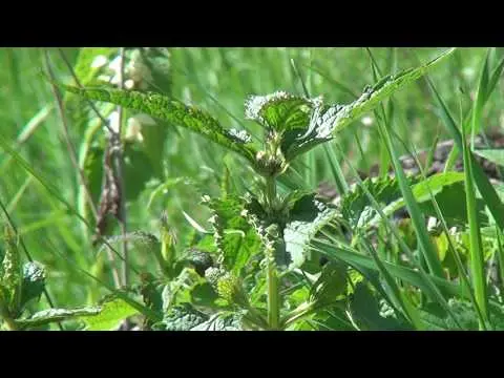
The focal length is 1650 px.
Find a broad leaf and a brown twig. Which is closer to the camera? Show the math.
Broad leaf: at (174, 114), depth ≈ 64.7 cm
Brown twig: at (112, 134), depth ≈ 96.7 cm
Comparison: 64.7 < 96.7
Closer to the camera: broad leaf
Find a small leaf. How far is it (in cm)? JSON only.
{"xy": [233, 232], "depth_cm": 67.9}
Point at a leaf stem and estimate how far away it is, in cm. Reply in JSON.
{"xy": [272, 261], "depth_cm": 62.6}
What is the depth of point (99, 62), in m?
1.046
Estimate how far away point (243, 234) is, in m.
0.677
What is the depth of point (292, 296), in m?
0.727
